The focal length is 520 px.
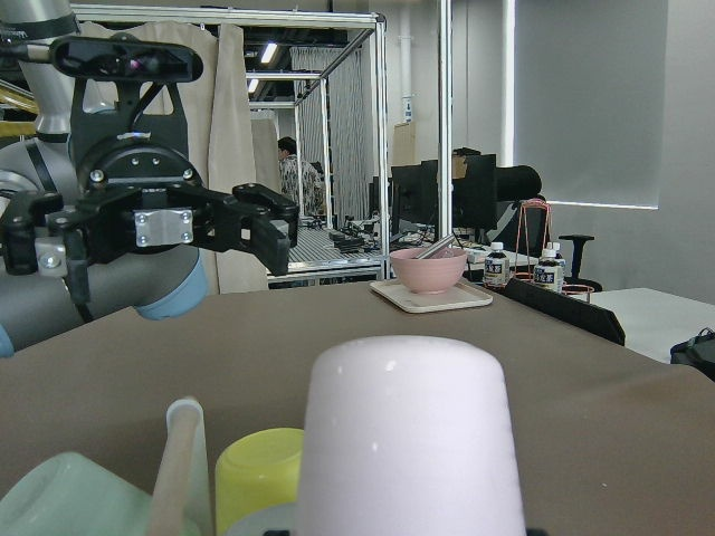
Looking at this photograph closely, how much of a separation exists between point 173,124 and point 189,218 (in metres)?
0.08

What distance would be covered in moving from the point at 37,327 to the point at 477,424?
368 mm

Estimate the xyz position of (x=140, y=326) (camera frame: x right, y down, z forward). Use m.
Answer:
(-0.469, 0.130, 1.109)

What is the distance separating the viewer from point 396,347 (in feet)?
0.48

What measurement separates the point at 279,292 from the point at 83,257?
1.11 metres

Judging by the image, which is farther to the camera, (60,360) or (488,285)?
(488,285)

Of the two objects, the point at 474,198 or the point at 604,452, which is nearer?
the point at 604,452

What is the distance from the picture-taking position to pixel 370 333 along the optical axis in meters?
1.00

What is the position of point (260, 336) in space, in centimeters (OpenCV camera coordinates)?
(-19.1, 13.7, 100.5)

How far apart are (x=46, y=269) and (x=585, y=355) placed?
79.2cm

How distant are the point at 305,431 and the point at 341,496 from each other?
0.079ft

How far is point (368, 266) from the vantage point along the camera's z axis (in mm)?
2096

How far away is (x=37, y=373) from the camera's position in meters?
0.85

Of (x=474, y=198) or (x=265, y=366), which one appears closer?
(x=265, y=366)

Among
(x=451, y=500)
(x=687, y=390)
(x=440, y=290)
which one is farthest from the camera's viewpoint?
(x=440, y=290)

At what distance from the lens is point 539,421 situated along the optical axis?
627 mm

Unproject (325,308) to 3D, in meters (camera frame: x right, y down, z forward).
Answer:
(-0.077, 0.098, 1.191)

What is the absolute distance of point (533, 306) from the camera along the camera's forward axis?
113.4cm

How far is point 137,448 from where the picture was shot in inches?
23.61

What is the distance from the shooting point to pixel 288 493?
0.841 ft

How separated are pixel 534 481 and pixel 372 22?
192.6 centimetres

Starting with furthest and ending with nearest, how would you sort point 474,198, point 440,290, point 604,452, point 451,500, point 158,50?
point 474,198 → point 440,290 → point 604,452 → point 158,50 → point 451,500

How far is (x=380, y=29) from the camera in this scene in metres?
2.04
